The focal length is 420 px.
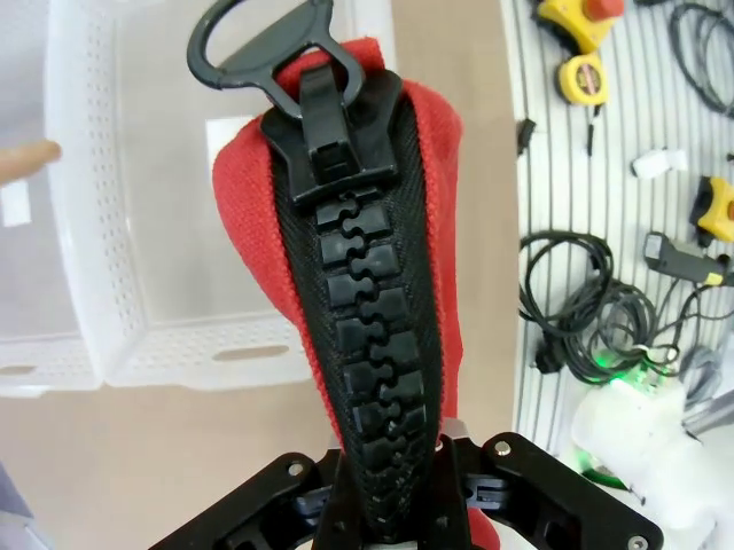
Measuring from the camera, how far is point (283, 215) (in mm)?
82

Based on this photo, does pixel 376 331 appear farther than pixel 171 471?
No

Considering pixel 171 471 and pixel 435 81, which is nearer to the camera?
pixel 435 81

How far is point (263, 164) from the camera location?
0.085 m

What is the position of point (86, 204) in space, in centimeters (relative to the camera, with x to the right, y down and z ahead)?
(-19.0, -5.2, 23.1)

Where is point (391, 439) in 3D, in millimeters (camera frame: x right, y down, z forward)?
(4, 31, 79)

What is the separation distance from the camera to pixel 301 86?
0.084 m

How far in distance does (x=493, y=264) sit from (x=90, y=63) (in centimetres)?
35.1

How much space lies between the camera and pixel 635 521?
0.068 meters

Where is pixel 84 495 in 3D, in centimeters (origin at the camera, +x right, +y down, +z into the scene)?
(-32.2, 24.1, 34.6)

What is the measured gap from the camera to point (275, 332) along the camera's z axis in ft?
0.957

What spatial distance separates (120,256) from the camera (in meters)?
0.271

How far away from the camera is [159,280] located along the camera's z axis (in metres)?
0.297

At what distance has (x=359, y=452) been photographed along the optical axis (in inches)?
3.15

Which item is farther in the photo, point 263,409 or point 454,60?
point 263,409

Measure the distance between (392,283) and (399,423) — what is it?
28mm

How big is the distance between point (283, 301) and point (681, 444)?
538 mm

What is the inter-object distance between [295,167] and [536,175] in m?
0.448

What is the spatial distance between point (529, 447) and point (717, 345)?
0.771 metres

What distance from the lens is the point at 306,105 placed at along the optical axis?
3.18 inches

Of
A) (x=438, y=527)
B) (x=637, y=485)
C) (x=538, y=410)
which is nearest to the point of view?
(x=438, y=527)

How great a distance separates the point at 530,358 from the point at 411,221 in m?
0.502

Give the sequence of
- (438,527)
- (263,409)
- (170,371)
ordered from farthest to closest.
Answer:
1. (263,409)
2. (170,371)
3. (438,527)
